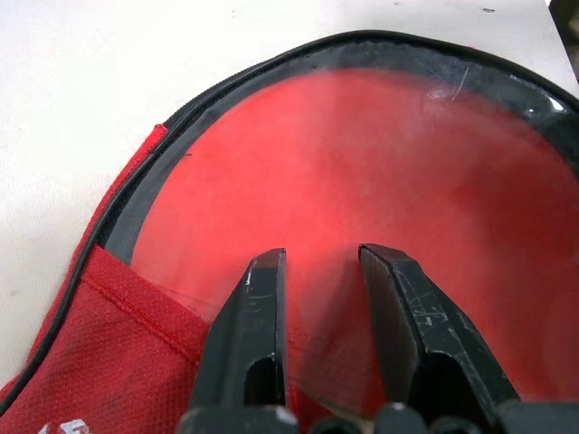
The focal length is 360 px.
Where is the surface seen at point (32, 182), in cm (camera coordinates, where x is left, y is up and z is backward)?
(9.4, 1.4, -12.9)

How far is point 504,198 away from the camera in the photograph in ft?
0.394

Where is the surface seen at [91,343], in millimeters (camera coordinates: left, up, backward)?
(50, -31, -90)

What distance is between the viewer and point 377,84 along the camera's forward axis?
144mm

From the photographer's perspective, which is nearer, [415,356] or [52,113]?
[415,356]

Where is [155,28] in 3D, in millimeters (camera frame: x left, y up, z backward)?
(68, 97, -180)

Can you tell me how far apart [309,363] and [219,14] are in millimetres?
178

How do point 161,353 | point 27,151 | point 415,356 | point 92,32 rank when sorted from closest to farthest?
point 415,356 < point 161,353 < point 27,151 < point 92,32

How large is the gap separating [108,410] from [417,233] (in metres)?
0.098

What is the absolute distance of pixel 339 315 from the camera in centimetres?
9.9

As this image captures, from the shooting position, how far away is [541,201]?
0.117m

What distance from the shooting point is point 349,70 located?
14.8 cm

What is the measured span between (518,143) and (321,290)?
0.094 m

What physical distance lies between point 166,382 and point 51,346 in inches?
1.31

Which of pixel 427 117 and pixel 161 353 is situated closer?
pixel 161 353

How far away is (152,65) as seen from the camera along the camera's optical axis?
165 millimetres

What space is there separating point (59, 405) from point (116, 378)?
1.3 centimetres

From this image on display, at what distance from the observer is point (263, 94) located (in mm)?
142

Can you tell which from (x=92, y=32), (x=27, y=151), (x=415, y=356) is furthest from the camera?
(x=92, y=32)

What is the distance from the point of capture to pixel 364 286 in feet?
0.338

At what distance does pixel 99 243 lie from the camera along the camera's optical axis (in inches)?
4.11

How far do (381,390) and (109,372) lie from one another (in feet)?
0.220

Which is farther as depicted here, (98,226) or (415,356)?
(98,226)
